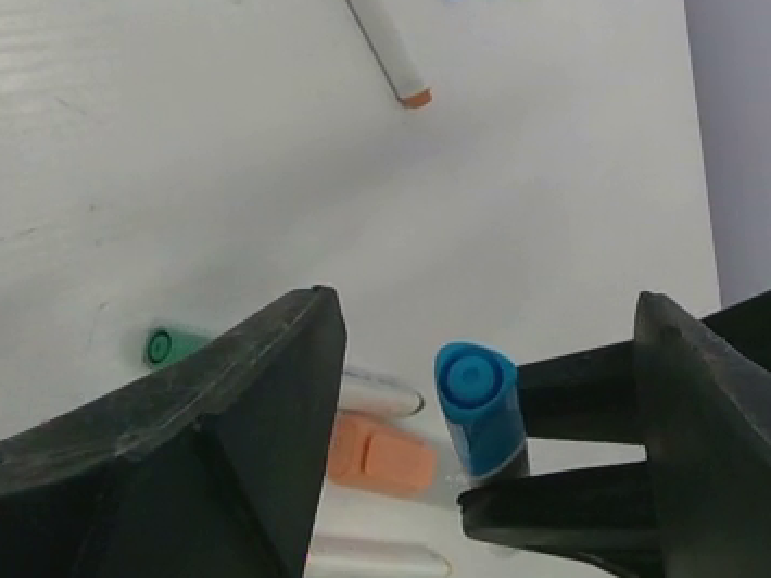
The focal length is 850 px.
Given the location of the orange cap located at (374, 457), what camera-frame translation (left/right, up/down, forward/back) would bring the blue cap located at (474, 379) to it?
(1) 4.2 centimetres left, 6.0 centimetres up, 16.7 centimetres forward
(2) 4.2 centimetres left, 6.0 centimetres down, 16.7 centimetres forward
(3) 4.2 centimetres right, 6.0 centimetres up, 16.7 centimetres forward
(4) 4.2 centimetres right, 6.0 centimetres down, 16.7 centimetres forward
2
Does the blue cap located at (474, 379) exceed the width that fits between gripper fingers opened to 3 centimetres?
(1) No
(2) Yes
1
